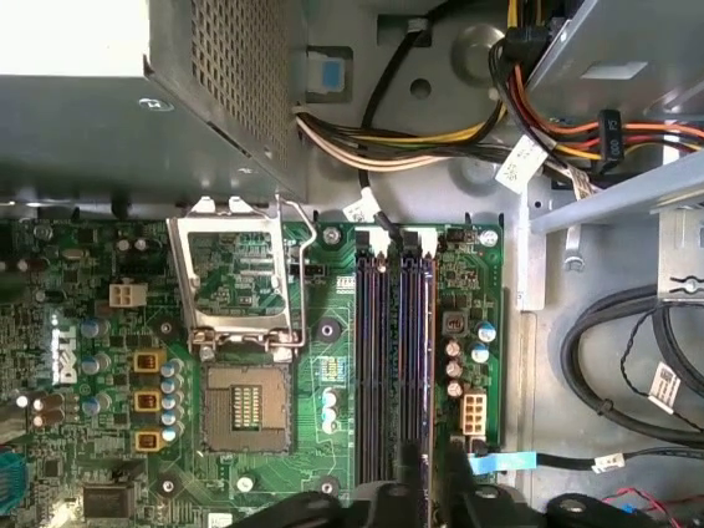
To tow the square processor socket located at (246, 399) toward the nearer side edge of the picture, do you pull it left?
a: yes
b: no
a
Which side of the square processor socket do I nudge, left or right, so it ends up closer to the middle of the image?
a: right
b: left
b
